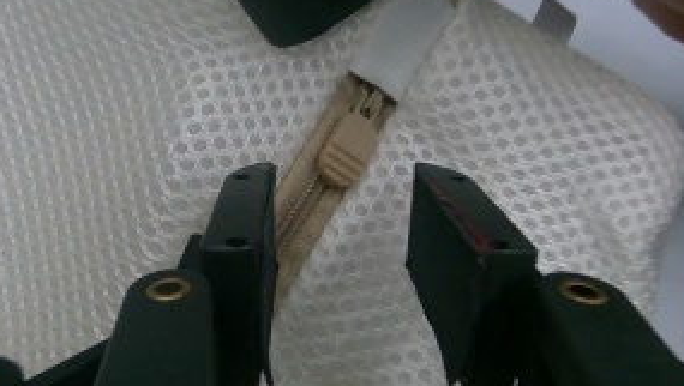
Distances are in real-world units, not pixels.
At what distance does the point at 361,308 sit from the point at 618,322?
70 mm

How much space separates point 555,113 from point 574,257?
0.128 ft

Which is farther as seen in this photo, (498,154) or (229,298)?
(498,154)

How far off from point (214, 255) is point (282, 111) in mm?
72

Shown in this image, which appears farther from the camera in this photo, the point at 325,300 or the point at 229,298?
the point at 325,300

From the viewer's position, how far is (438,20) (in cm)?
14.2

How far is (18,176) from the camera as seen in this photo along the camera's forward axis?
13.6 cm

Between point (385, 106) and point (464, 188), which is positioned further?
point (385, 106)

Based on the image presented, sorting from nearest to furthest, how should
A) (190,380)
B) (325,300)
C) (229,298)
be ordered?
(190,380) < (229,298) < (325,300)

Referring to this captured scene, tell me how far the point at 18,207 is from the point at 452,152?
119 millimetres

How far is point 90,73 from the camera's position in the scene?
14.0cm

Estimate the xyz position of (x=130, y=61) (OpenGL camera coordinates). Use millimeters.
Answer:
(-59, 37, -139)

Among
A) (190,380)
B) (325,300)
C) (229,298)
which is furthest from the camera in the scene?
(325,300)

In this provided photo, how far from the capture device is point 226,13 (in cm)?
13.5

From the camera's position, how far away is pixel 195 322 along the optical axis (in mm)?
62

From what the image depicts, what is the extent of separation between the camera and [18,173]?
0.445 feet

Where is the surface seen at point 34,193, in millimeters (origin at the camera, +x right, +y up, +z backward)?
(-85, 0, -136)

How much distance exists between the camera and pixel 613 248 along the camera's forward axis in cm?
14.6

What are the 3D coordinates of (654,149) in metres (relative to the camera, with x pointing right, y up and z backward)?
(0.084, 0.012, -0.149)

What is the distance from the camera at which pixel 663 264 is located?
0.204 metres

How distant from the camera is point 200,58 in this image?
0.453ft

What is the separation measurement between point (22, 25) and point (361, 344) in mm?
127
